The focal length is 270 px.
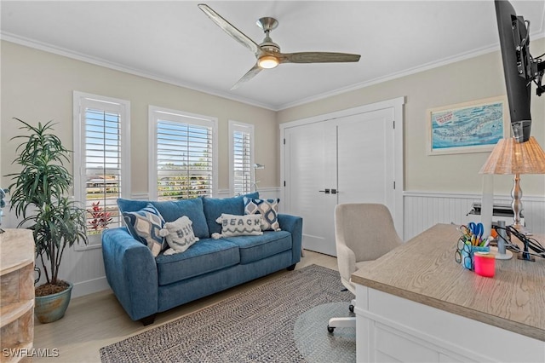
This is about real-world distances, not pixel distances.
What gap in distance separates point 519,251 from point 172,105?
3.71 meters

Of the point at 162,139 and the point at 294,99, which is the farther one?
the point at 294,99

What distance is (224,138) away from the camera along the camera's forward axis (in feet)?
13.7

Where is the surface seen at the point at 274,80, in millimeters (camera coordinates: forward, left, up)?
(3619, -29, 1377)

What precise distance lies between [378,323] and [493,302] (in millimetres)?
370

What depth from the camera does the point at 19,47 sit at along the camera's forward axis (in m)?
2.49

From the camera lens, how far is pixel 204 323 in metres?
2.25

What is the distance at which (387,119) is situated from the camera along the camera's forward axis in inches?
139

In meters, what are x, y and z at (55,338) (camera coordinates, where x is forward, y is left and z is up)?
(2.04, 1.67, -1.21)

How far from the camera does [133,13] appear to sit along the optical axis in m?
2.12

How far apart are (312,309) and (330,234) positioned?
1857 mm

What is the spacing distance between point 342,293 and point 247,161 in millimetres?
2616

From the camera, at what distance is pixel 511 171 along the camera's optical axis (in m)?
1.25

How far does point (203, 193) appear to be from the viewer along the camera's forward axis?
392 cm

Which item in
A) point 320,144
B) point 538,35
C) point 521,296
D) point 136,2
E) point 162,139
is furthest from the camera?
point 320,144

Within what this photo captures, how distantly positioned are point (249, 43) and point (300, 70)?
1.49m

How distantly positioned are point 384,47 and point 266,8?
53.6 inches

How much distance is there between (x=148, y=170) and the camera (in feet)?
11.0

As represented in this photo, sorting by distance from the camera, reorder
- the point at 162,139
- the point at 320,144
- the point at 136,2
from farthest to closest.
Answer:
1. the point at 320,144
2. the point at 162,139
3. the point at 136,2

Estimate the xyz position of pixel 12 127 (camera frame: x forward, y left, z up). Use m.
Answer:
(2.44, 2.40, 0.50)

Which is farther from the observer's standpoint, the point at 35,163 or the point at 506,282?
the point at 35,163

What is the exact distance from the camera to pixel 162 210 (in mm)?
2967

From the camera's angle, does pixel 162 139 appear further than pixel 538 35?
Yes
